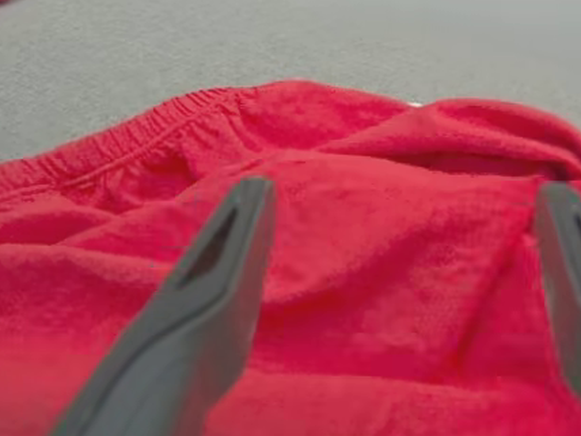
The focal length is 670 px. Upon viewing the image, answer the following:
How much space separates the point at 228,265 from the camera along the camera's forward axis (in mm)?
91

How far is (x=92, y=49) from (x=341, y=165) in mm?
280

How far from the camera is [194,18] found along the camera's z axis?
1.547 ft

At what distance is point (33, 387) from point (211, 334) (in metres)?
0.12

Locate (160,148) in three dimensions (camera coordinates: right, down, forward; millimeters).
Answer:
(-50, -28, 276)

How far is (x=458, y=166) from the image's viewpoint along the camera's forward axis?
7.99 inches

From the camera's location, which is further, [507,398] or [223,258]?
[507,398]

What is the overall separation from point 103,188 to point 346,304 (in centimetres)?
12.0

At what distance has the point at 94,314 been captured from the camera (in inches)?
7.88

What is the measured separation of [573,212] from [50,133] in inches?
11.91

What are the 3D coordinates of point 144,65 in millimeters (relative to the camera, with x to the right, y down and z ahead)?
(-84, -90, 403)

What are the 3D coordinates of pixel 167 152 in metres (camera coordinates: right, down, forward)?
(-0.048, -0.026, 0.276)

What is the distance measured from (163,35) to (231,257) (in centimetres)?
37.5

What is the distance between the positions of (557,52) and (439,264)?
573mm

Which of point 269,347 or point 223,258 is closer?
point 223,258

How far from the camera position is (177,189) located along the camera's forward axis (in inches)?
10.71

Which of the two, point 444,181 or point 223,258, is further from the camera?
point 444,181

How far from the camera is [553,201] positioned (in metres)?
0.10

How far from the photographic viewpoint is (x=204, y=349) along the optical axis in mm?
84

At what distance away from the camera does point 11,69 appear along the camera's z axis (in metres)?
0.41

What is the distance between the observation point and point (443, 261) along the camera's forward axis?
184mm
